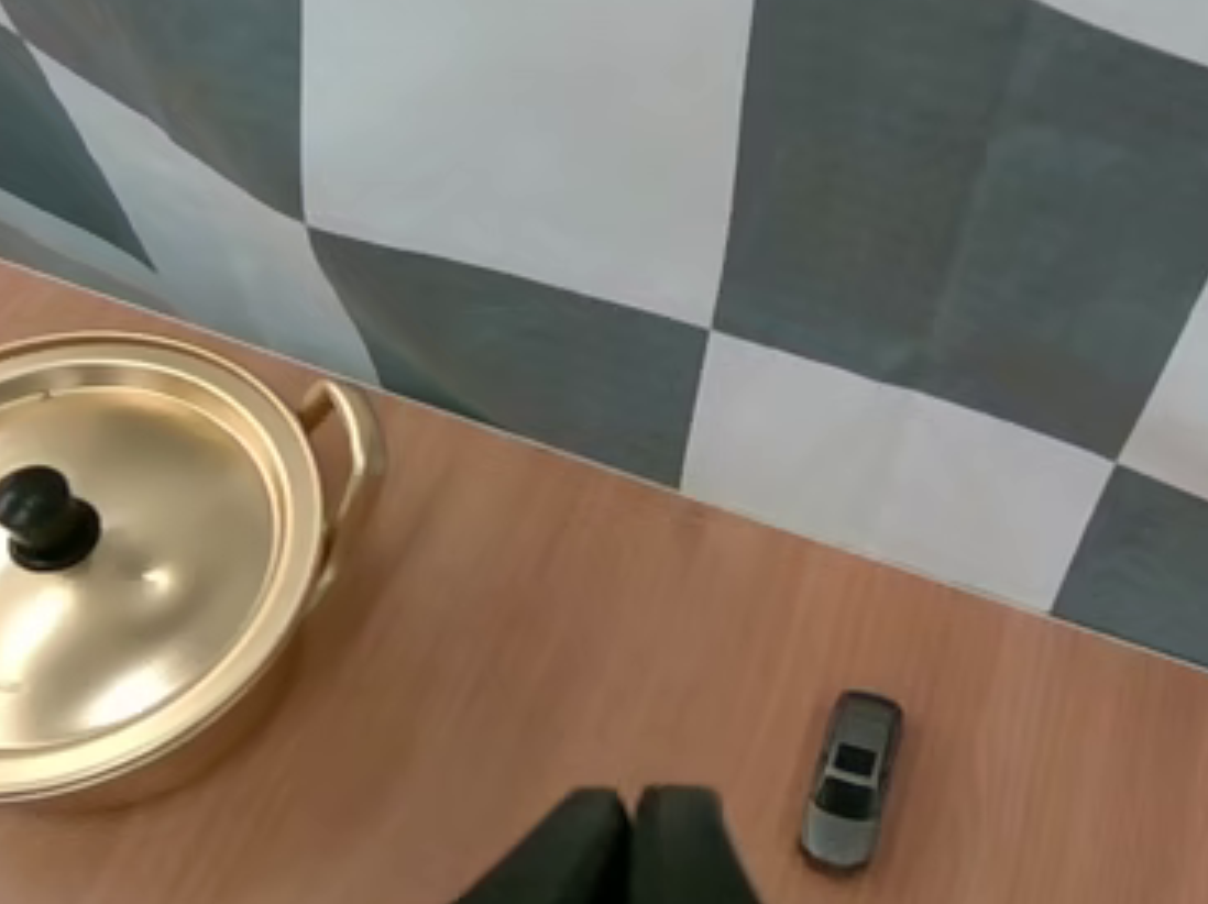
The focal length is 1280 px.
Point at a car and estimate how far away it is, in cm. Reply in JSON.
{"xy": [853, 780], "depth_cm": 44.6}
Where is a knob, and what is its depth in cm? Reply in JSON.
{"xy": [54, 526], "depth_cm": 39.0}
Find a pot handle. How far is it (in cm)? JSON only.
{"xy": [338, 400], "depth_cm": 42.9}
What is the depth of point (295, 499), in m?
0.427
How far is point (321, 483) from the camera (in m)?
0.432
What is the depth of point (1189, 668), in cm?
51.0
